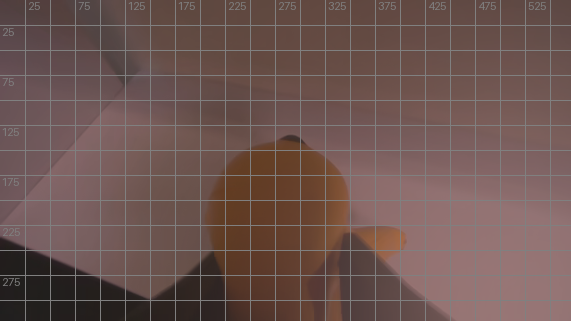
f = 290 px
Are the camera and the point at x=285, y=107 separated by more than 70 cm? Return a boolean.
False
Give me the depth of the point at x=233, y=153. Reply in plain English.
The distance from the camera to the point at x=233, y=153 is 24.1 cm.
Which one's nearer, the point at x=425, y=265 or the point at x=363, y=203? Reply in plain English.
Between the point at x=425, y=265 and the point at x=363, y=203, the one more in the foreground is the point at x=425, y=265.
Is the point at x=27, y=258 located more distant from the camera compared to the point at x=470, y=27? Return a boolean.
True
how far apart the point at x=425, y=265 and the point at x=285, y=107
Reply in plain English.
In the real scene, the point at x=425, y=265 and the point at x=285, y=107 are separated by 16.6 cm, point to point.
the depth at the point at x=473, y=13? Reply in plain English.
The depth of the point at x=473, y=13 is 16.5 cm.
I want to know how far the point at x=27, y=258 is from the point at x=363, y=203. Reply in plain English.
The distance from the point at x=27, y=258 to the point at x=363, y=203 is 26.3 cm.
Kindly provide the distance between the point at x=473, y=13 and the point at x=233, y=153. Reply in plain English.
The direct distance between the point at x=473, y=13 and the point at x=233, y=153 works out to 18.6 cm.
